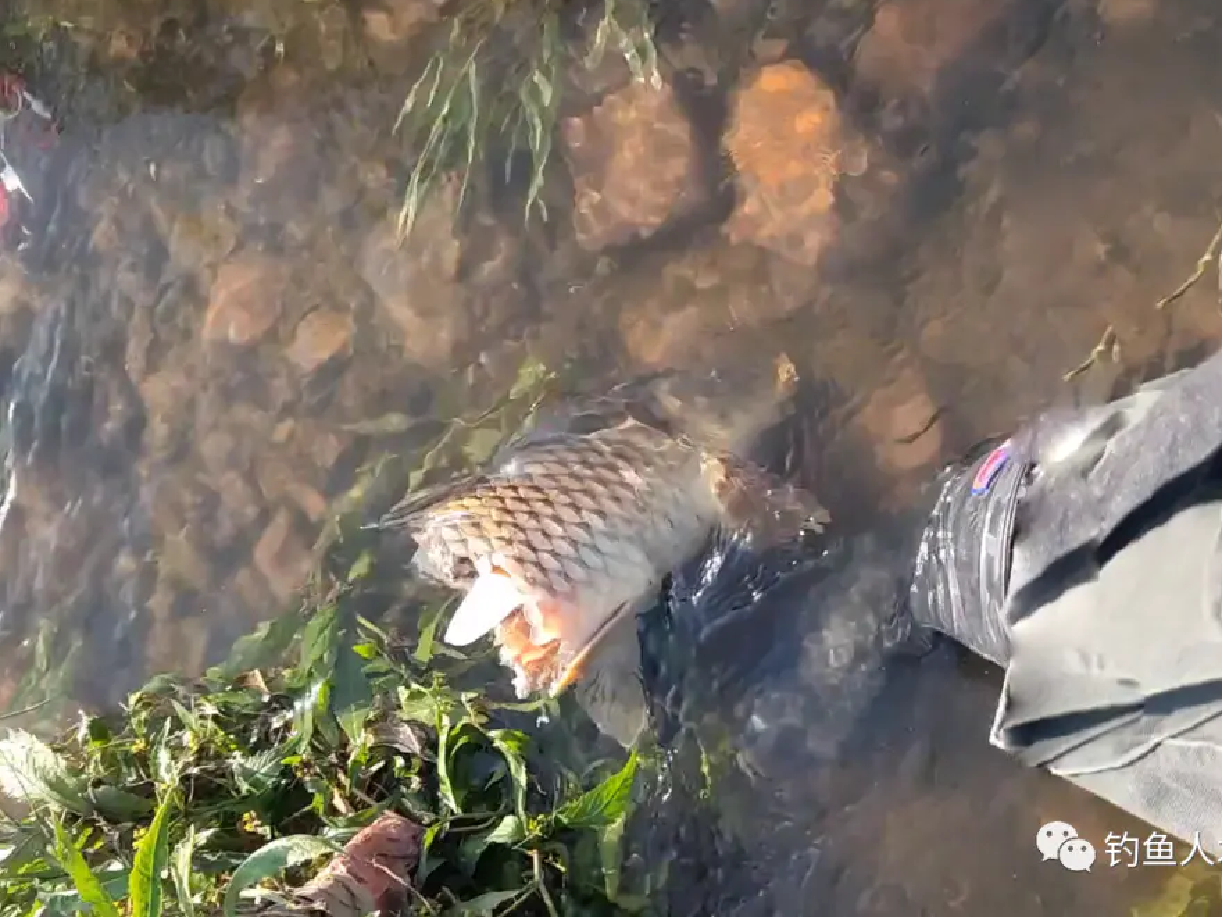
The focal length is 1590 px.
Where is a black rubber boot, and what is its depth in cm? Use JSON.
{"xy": [971, 549], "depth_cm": 98.0}
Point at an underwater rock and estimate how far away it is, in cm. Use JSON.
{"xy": [788, 160], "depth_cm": 116.1}
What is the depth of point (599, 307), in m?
1.21
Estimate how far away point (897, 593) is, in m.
1.11
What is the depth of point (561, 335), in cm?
121.8
